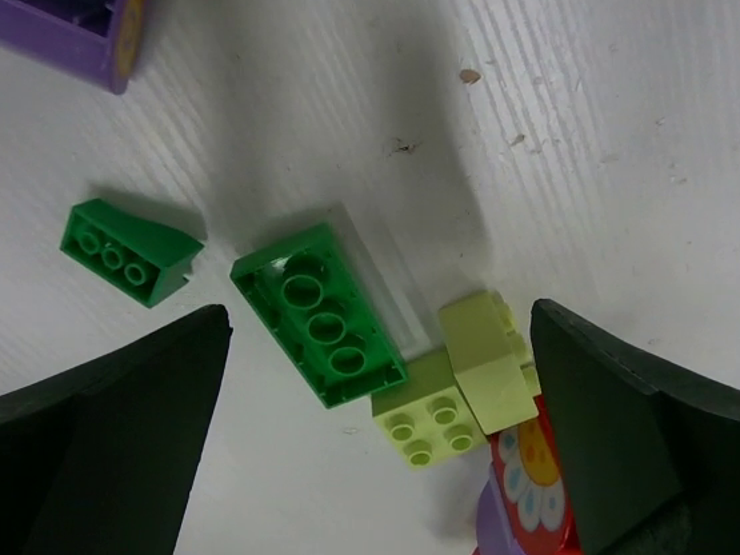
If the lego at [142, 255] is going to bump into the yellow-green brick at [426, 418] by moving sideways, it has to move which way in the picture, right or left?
Right
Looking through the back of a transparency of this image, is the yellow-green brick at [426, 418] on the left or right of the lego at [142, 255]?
Left
